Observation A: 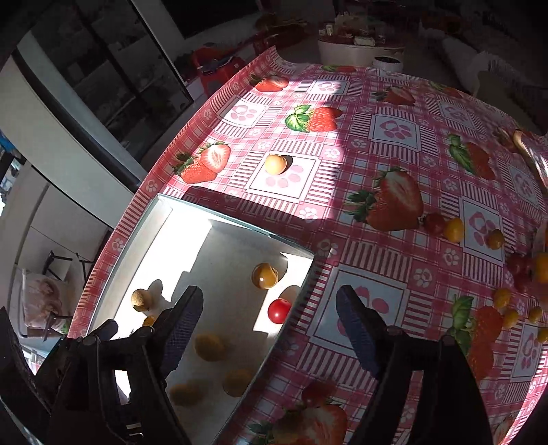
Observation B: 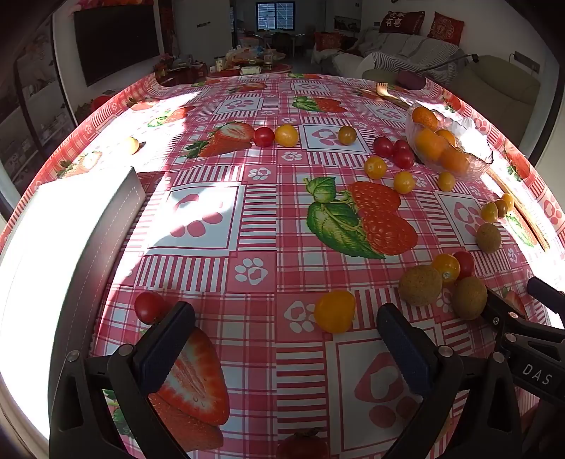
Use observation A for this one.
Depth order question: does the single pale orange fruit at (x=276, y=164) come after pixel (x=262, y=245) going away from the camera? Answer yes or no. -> yes
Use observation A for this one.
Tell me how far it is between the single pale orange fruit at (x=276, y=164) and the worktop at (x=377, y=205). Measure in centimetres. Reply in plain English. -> The 3D distance between the single pale orange fruit at (x=276, y=164) and the worktop at (x=377, y=205) comes to 12.0 cm.
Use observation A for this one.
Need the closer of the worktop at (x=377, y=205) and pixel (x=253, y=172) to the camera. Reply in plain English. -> In the comparison between the worktop at (x=377, y=205) and pixel (x=253, y=172), the closer to the camera is the worktop at (x=377, y=205).
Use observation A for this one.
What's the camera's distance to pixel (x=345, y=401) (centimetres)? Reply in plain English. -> Along the camera's viewing axis, pixel (x=345, y=401) is 12.3 cm out.
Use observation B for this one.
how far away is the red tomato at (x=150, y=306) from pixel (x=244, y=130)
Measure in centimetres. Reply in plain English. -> Pixel (x=244, y=130) and the red tomato at (x=150, y=306) sit about 21.9 cm from each other.
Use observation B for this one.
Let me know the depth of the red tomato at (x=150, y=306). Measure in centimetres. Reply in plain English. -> Measured from the camera, the red tomato at (x=150, y=306) is 9.8 cm away.
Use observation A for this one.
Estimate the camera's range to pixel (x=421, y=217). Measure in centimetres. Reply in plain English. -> Along the camera's viewing axis, pixel (x=421, y=217) is 17.2 cm out.
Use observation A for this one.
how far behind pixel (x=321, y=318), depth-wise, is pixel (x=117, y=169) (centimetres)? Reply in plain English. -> From the viewpoint, pixel (x=117, y=169) is farther than pixel (x=321, y=318) by approximately 87.3 cm.
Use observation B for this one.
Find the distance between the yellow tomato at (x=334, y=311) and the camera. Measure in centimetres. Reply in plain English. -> The depth at the yellow tomato at (x=334, y=311) is 9.7 cm.
